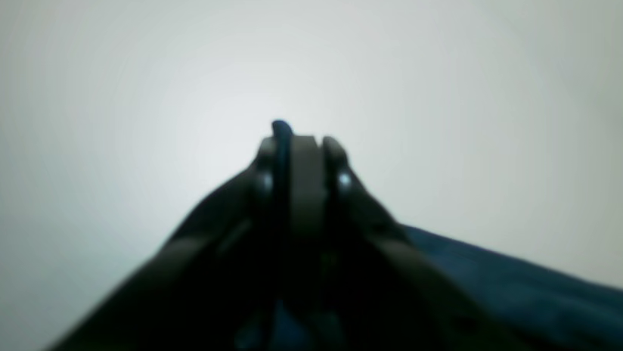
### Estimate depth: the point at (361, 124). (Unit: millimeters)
about 216 mm

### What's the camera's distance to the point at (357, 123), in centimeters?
about 22 cm

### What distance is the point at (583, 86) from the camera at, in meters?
about 0.26 m

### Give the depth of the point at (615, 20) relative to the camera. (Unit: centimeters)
about 29 cm

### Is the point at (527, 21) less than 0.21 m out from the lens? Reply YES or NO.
NO

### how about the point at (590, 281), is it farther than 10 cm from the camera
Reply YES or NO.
YES

